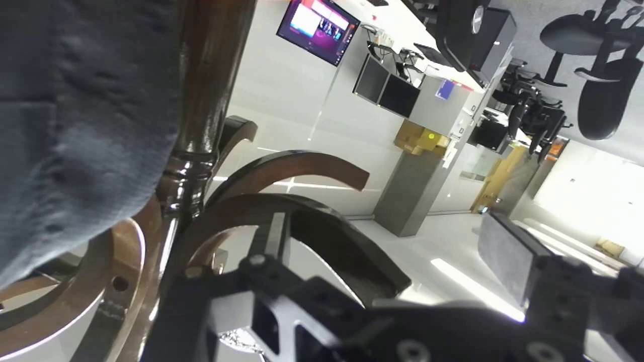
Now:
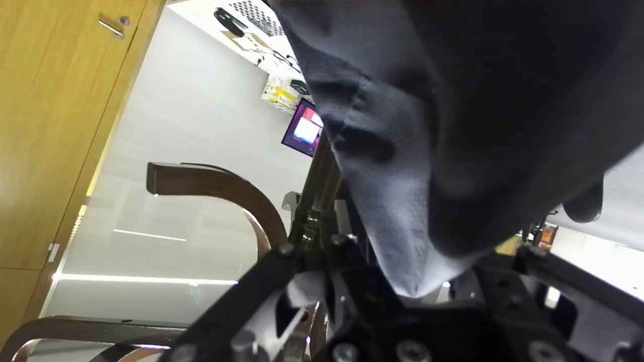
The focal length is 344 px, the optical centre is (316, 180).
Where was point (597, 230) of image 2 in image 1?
[608, 146]
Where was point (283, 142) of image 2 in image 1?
[278, 33]
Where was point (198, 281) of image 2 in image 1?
hidden
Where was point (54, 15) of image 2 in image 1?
out of view
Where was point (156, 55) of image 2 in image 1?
out of view
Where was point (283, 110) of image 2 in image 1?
out of view
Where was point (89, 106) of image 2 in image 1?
out of view
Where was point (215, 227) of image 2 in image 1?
hidden
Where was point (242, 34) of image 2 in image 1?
out of view
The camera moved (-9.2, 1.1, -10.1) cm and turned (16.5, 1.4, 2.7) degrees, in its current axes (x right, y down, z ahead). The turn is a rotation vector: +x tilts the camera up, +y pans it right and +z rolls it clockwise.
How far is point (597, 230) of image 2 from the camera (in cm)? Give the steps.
Match in image 1: (608, 146)
Lens distortion: small
Without the rotation = (608, 146) rotated by (-16.5, -1.4, -2.7) degrees = (596, 232)
Disparity in y = 232 − 230 = 2 px, too small to triangulate
Depth by eye ≈ 682.1 cm
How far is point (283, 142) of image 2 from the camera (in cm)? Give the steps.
Match in image 1: (278, 33)
Lens distortion: small
Without the rotation = (278, 33) rotated by (-16.5, -1.4, -2.7) degrees = (268, 142)
Disparity in x = 268 − 283 = -15 px
Pixels from centre = 268 − 316 = -48 px
Depth = (focal length × move right − pixels from centre × move ahead) ÷ disparity = (344 × (-9.2) − (-48) × (-10.1)) ÷ (-15) = (-3164.8 − 484.8) ÷ (-15) = -3649.6 ÷ (-15) = 243.3 cm
